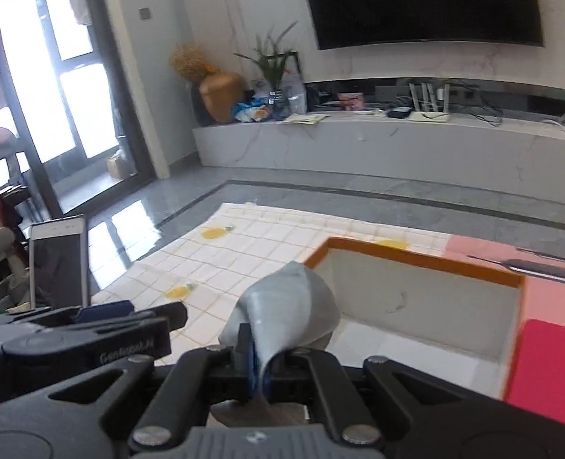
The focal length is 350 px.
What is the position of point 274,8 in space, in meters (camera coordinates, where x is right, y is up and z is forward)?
(-0.028, 1.300, 1.796)

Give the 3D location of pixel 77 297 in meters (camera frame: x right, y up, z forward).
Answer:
(-0.264, -0.086, 0.397)

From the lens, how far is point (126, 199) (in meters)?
2.34

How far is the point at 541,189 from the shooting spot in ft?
4.08

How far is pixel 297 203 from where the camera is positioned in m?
1.68

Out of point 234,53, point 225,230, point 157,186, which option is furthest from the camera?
point 157,186

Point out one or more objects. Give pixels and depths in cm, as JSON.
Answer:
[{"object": "grey fabric mask", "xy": [287, 309], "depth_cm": 11.2}, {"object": "pink mat", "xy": [549, 274], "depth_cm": 38.5}, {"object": "box", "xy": [425, 260], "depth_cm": 31.0}]

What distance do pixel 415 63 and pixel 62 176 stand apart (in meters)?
2.46

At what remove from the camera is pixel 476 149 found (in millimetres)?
1373

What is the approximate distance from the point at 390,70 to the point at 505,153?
730 millimetres

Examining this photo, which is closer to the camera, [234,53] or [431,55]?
[431,55]

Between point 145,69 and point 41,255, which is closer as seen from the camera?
point 41,255

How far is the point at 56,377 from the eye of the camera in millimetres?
111

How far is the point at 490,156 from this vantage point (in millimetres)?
1343

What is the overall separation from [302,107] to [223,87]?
0.53 metres

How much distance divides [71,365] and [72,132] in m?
2.75

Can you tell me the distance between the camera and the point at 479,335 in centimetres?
30.4

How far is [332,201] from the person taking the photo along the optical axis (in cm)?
162.6
